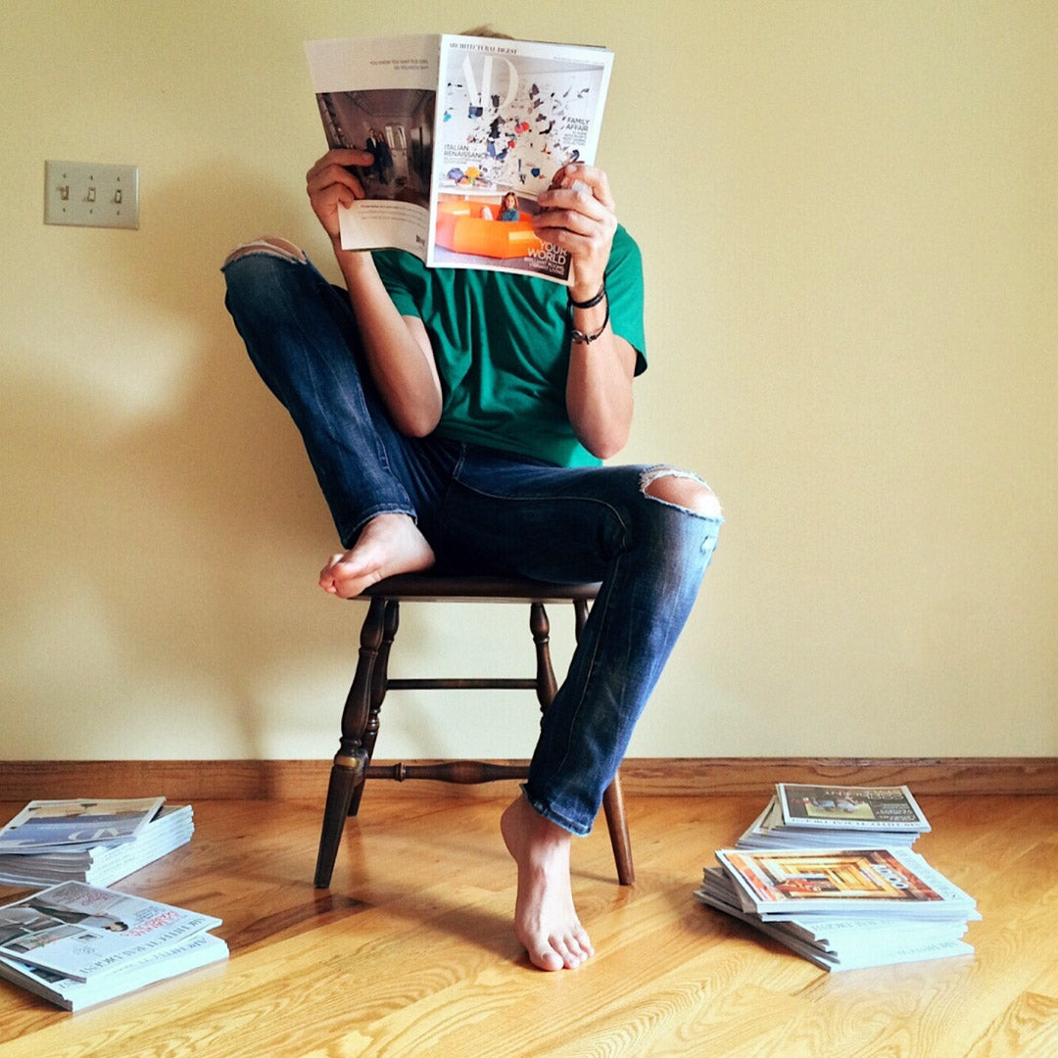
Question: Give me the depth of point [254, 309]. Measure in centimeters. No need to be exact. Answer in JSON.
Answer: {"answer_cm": 240}

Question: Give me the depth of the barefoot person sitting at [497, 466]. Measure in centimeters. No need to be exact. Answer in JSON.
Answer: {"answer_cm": 253}

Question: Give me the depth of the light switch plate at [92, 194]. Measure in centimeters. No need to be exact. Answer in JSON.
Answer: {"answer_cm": 289}

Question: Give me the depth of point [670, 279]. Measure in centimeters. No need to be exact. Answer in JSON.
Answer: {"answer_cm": 305}

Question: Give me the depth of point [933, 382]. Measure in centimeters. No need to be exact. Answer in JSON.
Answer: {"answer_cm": 312}

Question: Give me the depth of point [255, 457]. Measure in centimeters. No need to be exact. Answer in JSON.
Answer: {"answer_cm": 297}

